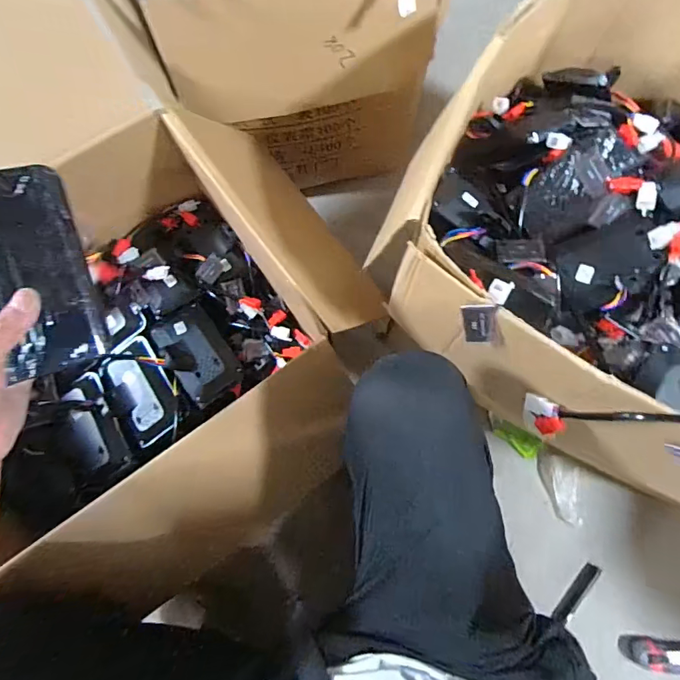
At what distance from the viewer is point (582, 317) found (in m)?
0.548

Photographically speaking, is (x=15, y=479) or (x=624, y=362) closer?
(x=624, y=362)

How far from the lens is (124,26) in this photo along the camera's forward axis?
638mm

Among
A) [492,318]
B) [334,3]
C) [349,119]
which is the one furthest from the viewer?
[349,119]

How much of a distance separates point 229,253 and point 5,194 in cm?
47.0

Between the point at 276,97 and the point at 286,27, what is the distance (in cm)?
12.3

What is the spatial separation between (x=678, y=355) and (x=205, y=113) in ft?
2.457

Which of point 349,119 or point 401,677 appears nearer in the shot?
point 401,677

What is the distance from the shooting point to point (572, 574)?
0.839 m

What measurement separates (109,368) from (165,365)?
0.312 feet

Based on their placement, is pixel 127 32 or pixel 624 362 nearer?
pixel 624 362

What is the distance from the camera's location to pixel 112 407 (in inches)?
30.27

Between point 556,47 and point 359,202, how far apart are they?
47.3cm

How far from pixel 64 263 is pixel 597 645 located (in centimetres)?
94.7

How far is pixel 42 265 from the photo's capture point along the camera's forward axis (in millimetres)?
363

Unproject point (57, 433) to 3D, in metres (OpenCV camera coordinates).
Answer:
(-0.443, 0.138, 0.757)

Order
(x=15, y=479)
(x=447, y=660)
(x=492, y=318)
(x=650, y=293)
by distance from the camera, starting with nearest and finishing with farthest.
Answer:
(x=492, y=318) < (x=447, y=660) < (x=650, y=293) < (x=15, y=479)

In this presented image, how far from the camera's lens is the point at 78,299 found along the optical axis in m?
0.384

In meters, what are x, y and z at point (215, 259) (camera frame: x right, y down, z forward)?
(-0.219, -0.148, 0.805)

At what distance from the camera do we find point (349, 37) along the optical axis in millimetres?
645

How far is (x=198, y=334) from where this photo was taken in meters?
0.796

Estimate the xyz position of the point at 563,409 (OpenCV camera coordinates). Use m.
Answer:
(0.227, 0.067, 0.485)

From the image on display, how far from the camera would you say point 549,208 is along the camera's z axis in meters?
0.575
